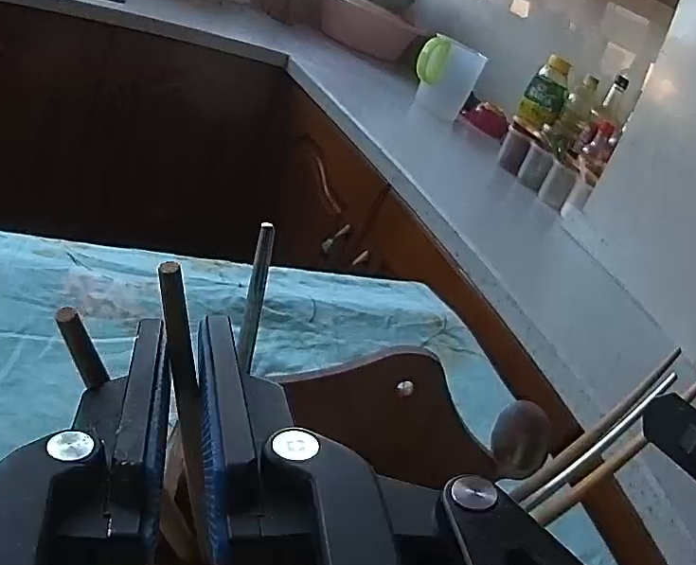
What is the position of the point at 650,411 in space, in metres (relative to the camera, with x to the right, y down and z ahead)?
(0.119, 0.052, 0.201)

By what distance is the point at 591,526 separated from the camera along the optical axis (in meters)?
0.464

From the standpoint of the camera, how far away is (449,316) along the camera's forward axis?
2.068ft

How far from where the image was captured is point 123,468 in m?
0.074

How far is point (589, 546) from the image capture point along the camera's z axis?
0.441 metres

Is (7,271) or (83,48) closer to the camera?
(7,271)

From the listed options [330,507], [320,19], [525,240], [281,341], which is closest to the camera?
[330,507]

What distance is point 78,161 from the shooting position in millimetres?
1073

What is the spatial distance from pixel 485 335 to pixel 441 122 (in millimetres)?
651

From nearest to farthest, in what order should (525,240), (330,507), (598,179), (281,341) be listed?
(330,507), (281,341), (525,240), (598,179)

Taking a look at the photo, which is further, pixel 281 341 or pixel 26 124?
pixel 26 124

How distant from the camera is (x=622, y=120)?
1.044 m

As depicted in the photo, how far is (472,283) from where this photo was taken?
685mm

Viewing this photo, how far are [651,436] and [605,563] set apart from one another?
32.5 centimetres

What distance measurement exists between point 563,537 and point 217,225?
1.051 meters

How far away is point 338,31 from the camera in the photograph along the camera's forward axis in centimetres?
146.7

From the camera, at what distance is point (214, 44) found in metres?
1.039

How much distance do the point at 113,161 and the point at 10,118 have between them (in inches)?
9.11

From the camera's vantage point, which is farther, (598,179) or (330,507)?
(598,179)

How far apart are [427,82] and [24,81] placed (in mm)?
826

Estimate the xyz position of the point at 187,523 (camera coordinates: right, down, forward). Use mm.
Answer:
(-45, 78, 169)

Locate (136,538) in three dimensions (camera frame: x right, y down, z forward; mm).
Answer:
(-25, 34, 67)

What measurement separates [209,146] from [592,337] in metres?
0.857
